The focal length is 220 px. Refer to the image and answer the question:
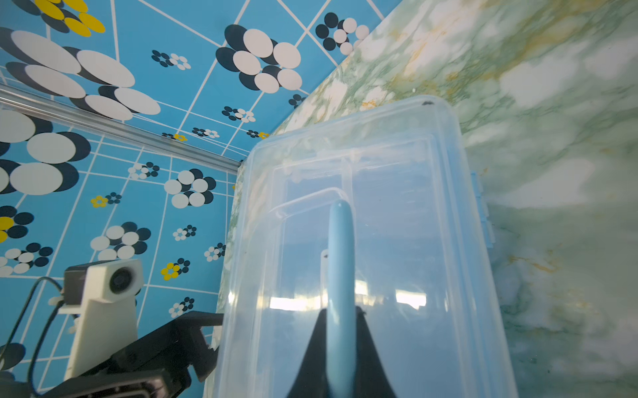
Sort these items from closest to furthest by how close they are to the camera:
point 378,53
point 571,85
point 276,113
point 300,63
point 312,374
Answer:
point 312,374 < point 571,85 < point 378,53 < point 300,63 < point 276,113

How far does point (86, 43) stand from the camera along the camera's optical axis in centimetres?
43.7

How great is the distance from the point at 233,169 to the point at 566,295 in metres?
0.903

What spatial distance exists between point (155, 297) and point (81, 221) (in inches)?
10.33

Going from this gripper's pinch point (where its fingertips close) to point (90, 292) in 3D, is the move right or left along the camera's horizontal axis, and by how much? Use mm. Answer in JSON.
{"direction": "left", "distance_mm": 206}

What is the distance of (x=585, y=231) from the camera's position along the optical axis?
0.470 ft

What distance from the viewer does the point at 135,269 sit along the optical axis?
0.214 m

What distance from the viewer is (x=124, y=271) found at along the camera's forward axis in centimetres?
20.5

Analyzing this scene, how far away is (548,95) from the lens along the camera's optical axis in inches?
6.84

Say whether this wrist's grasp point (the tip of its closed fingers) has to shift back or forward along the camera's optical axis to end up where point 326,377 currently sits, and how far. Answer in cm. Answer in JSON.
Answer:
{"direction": "back", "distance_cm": 3.3}

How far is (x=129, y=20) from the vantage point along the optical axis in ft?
1.308

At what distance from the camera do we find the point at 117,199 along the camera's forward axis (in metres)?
0.630

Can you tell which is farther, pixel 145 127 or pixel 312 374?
pixel 145 127

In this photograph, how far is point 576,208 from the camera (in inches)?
5.86

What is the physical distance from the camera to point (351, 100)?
368mm

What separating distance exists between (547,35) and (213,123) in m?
0.712

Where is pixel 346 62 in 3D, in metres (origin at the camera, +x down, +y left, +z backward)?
(-0.224, -0.017, -0.405)

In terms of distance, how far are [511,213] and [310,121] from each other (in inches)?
14.84

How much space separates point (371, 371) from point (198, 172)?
881 millimetres

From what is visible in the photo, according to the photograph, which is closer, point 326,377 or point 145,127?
point 326,377

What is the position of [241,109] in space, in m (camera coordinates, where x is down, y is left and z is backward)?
(-0.210, 0.254, -0.595)

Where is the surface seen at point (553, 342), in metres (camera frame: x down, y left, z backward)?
(0.091, -0.140, -0.144)

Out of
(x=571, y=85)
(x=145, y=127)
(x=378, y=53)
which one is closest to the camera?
(x=571, y=85)

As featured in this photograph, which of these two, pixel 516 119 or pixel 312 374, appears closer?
pixel 312 374

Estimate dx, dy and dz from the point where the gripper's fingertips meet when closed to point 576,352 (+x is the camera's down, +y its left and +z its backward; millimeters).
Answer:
(41, -147, -41)

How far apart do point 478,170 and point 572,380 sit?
5.64 inches

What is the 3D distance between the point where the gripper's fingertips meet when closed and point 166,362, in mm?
238
